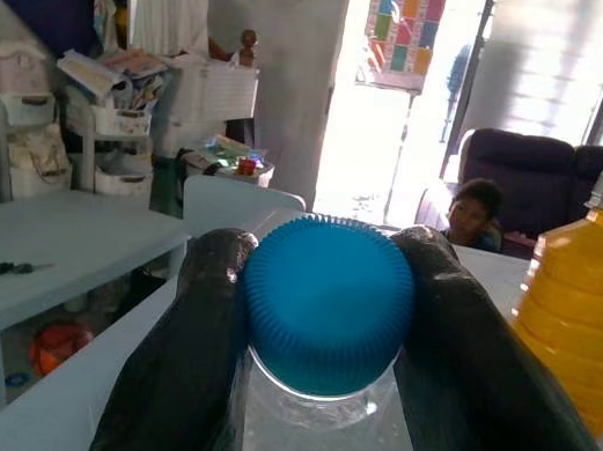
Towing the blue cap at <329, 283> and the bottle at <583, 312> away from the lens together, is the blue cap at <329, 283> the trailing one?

Yes

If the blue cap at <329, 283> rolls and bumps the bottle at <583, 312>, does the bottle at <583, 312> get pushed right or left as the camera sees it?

Right

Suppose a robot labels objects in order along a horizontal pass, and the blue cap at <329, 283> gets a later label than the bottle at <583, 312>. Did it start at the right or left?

Right

